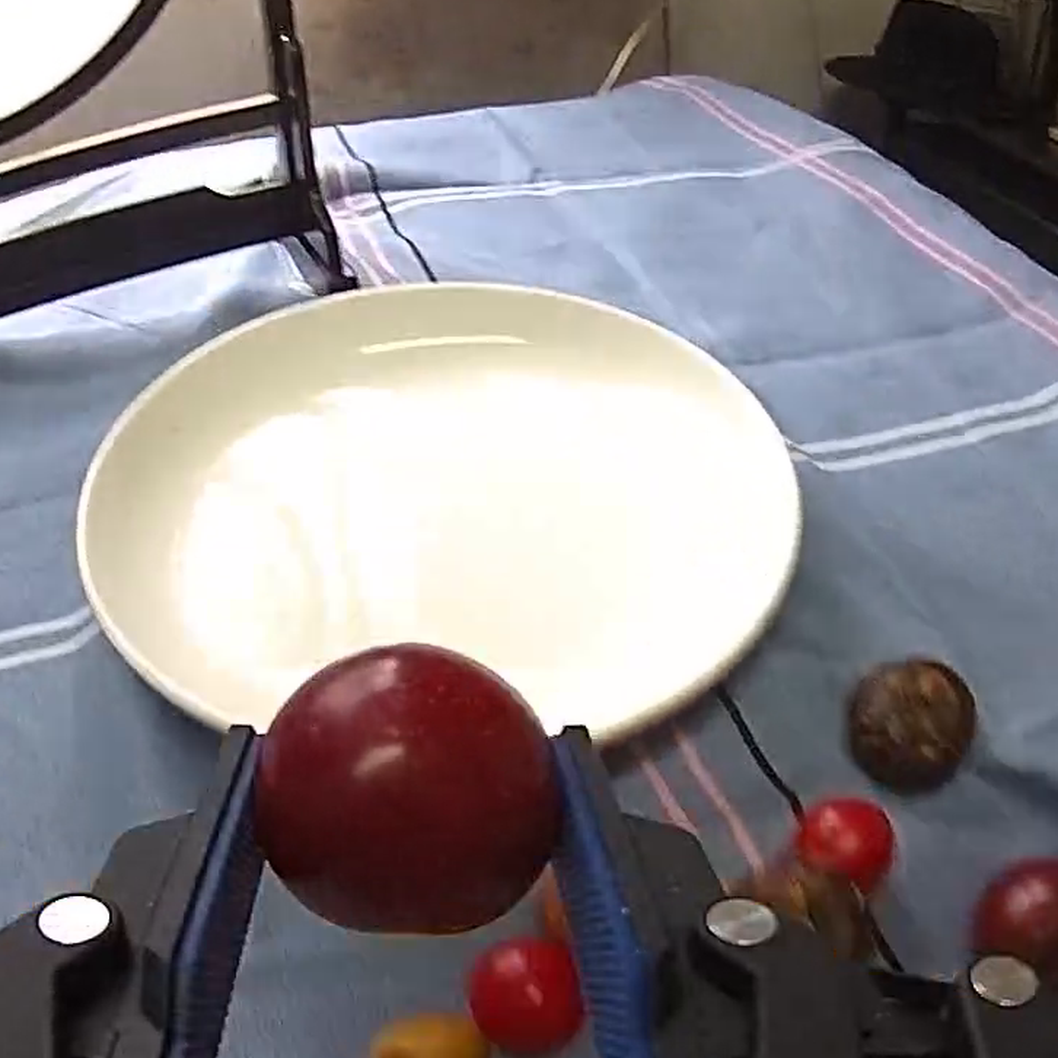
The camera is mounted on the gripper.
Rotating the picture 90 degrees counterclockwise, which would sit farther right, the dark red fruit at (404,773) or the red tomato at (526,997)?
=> The red tomato
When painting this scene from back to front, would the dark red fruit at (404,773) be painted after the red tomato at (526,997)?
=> Yes
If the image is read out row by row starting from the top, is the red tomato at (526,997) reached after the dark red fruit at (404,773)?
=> Yes
